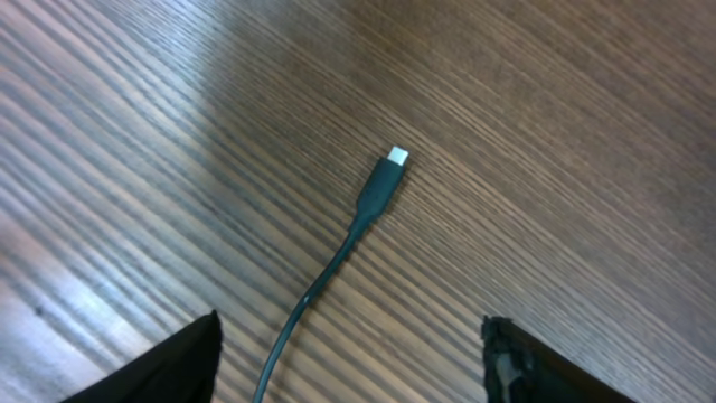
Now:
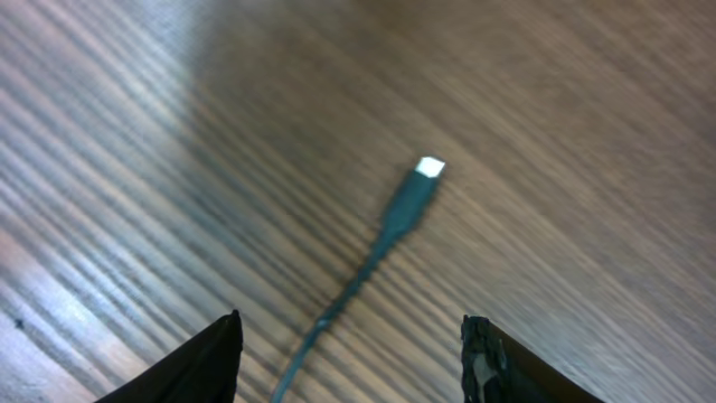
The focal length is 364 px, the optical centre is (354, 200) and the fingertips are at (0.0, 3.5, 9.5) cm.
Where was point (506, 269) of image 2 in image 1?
[474, 245]
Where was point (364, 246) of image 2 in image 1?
[342, 229]
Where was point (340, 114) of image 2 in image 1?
[317, 112]
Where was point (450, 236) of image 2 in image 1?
[421, 217]
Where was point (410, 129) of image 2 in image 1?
[380, 122]
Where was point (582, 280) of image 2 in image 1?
[544, 253]
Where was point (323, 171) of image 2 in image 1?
[303, 164]
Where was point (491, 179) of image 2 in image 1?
[456, 164]
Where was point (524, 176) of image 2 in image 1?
[485, 159]
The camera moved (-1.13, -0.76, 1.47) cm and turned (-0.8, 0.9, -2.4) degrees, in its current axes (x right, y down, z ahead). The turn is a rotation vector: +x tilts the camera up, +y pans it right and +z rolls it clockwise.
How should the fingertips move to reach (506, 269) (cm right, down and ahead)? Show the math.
Same point in image 1: (474, 245)
Lens distortion: small
Without the rotation = (474, 245) rotated by (0.8, -0.9, 2.4) degrees = (466, 244)
Shift in x = 466 − 506 = -40 px
Pixels from centre = 466 − 354 = 112 px
Depth = (focal length × move right − pixels from centre × move ahead) / shift = (364 × (-1.13) − 112 × 1.47) / (-40) = (-411.32 − 164.64) / (-40) = -575.96 / (-40) = 14.4 cm
Right of the camera = (x − centre x) × depth / focal length = (506 − 354) × 14.4 / 364 = 6.0 cm
Down from the camera = (y − centre y) × depth / focal length = (269 − 200) × 14.4 / 364 = 2.7 cm
Offset = (right, down, depth) − fingertips = (6.0, 2.7, 14.4) − (0.0, 3.5, 9.5) = (6.0, -0.8, 4.9) cm
Between the fingers? no
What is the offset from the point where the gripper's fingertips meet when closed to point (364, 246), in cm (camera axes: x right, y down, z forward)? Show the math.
Same point in image 1: (342, 229)
Lens distortion: small
Without the rotation = (342, 229) rotated by (0.8, -0.9, 2.4) degrees = (335, 223)
Shift in x = 335 − 364 = -29 px
Pixels from centre = 335 − 354 = -19 px
Depth = (focal length × move right − pixels from centre × move ahead) / shift = (364 × (-1.13) − (-19) × 1.47) / (-29) = (-411.32 − (-27.93)) / (-29) = -383.39 / (-29) = 13.2 cm
Right of the camera = (x − centre x) × depth / focal length = (364 − 354) × 13.2 / 364 = 0.4 cm
Down from the camera = (y − centre y) × depth / focal length = (246 − 200) × 13.2 / 364 = 1.7 cm
Offset = (right, down, depth) − fingertips = (0.4, 1.7, 13.2) − (0.0, 3.5, 9.5) = (0.4, -1.8, 3.7) cm
Between the fingers? no
